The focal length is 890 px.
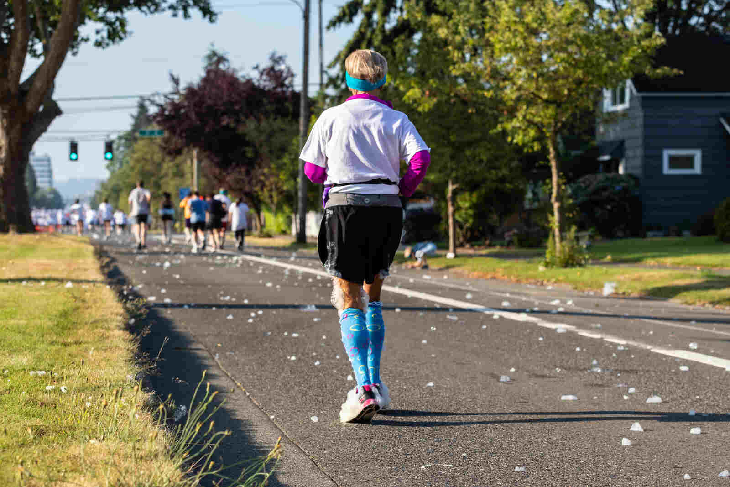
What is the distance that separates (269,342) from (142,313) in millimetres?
2350

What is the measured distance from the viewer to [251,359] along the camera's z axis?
729 cm

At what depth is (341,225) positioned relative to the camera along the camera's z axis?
527cm

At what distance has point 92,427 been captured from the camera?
4262mm

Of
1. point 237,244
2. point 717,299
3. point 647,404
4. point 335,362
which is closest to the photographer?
point 647,404

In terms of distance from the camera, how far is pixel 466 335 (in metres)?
8.80

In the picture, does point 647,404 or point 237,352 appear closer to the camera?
point 647,404

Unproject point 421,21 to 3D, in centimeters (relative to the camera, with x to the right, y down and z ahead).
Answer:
(143, -558, 2247)

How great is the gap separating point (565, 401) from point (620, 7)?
550 inches

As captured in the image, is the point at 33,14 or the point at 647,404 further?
the point at 33,14

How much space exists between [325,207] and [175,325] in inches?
176

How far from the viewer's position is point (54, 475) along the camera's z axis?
3443 millimetres

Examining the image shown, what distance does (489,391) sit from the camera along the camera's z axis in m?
6.06

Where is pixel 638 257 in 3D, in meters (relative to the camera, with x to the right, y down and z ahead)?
(6.33, 0.32, 20.61)

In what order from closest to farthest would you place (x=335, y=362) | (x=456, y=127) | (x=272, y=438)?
(x=272, y=438), (x=335, y=362), (x=456, y=127)

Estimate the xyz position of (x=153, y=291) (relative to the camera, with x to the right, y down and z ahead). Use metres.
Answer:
(-3.18, 0.72, 13.41)

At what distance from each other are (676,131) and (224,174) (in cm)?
2401

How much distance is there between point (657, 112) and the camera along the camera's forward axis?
1276 inches

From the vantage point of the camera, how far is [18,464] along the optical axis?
11.6 feet

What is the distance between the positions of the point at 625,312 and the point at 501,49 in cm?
747

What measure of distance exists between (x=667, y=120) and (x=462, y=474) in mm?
30622

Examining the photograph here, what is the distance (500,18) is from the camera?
1661 cm

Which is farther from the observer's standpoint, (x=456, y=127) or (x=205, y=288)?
(x=456, y=127)
